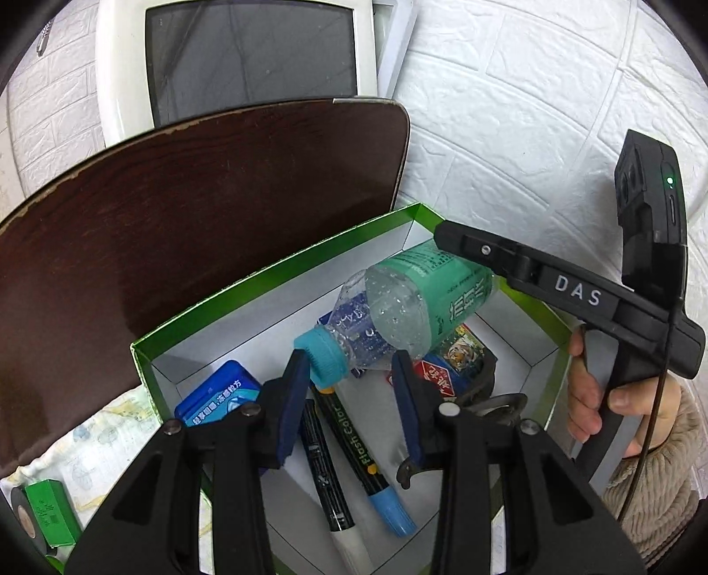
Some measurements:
Check the photo: how much farther is the white brick-pattern wall near x=509, y=111 than the dark wooden board near x=199, y=208 in centimeters? Answer in JSON.
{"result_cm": 3.6}
Based on this photo, what's the distance between the spot at pixel x=286, y=134 and the blue tin near x=217, y=394 in centimeters? Answer in JSON.
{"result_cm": 14.6}
How far is the blue tin near x=217, y=394 from me, looking through this camera in centimeters? Answer in JSON.
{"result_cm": 12.5}
From where this photo was taken, how far away is the green-rimmed white box near x=275, y=270 in centimeters? Answer in JSON.
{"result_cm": 17.6}
What's the straight distance from the white brick-pattern wall near x=509, y=111 over to the dark wooden board near x=199, y=208 in centimeters? Answer in JSON.
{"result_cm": 22.6}
